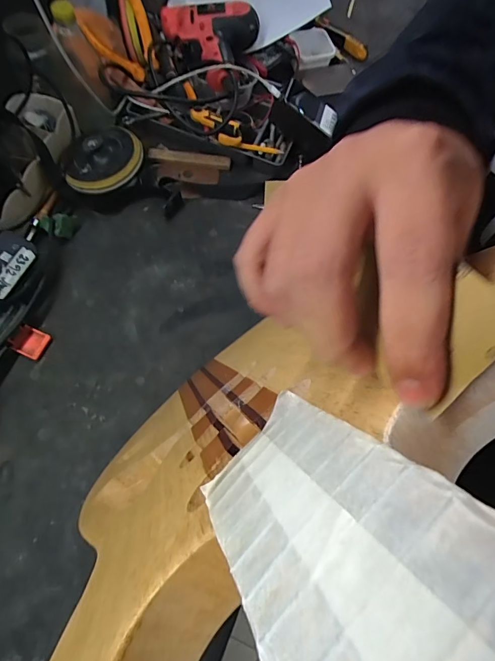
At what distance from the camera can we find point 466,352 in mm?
121

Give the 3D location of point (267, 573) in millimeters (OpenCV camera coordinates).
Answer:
(5, 64, 104)

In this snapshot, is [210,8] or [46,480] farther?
[210,8]

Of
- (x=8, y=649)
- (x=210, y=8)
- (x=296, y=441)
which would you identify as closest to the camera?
(x=296, y=441)

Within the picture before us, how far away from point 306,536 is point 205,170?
617 mm

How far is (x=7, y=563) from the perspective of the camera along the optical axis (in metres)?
0.423

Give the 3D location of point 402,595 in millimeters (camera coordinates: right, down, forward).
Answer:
(28, 48, 73)

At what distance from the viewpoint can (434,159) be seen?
0.127 m

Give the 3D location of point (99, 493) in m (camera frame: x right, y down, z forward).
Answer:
(-0.137, 0.151, 0.367)

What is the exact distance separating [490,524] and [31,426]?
0.514 m

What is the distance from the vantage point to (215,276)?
0.569 meters

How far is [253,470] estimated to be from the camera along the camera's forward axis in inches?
6.04

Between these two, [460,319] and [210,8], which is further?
[210,8]

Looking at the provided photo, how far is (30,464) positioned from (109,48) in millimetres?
636

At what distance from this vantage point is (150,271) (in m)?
0.570

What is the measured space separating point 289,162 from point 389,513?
0.623 metres

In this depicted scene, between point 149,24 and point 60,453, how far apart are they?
0.658 m

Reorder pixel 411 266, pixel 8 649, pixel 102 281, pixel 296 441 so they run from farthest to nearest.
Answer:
pixel 102 281 → pixel 8 649 → pixel 296 441 → pixel 411 266

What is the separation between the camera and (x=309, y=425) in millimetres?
151

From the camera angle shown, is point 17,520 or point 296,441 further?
point 17,520

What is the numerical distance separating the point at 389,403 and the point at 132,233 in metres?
0.534

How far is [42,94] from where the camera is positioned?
58.5 centimetres

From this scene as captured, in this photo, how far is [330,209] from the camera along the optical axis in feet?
0.428
